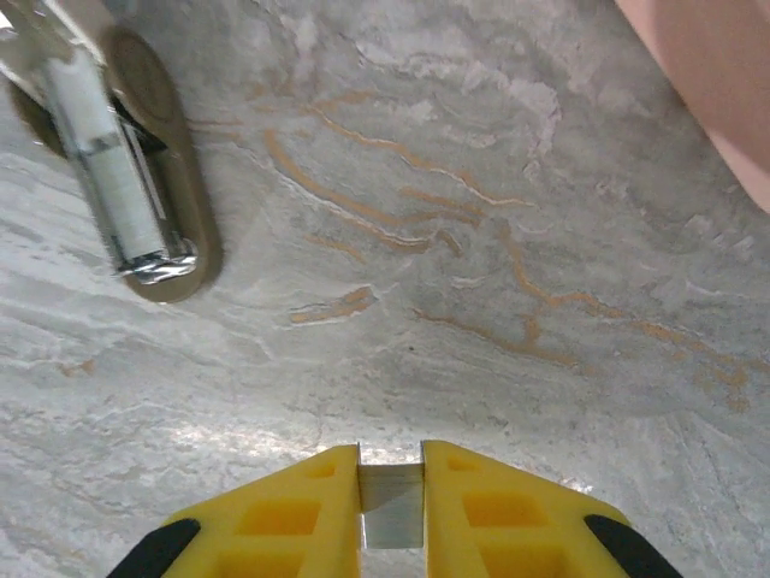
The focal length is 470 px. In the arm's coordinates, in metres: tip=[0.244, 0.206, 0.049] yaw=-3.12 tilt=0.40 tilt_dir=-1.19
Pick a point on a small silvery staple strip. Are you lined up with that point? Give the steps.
Small silvery staple strip: at (391, 507)
Going straight down, the gripper lands at: (391, 467)
Gap right in the image ≈ 0.000 m
Gap up in the image ≈ -0.009 m
Image right, in the arm's axes = (cos(yaw), sin(yaw)) = (cos(-3.12), sin(-3.12)) = (-1.000, -0.022)
Image up, in the arm's axes = (-sin(yaw), cos(yaw)) = (0.022, -1.000)
Move = gap right · image right + gap up · image up = 0.000 · (-1.000, -0.022) + (-0.009) · (0.022, -1.000) = (0.000, 0.009) m
Target = tip + move = (0.244, 0.206) + (0.000, 0.009) = (0.244, 0.215) m
Length of the move = √(0.000² + 0.009²) = 0.009 m
Lined up (within 0.02 m)? 0.009 < 0.02, so yes
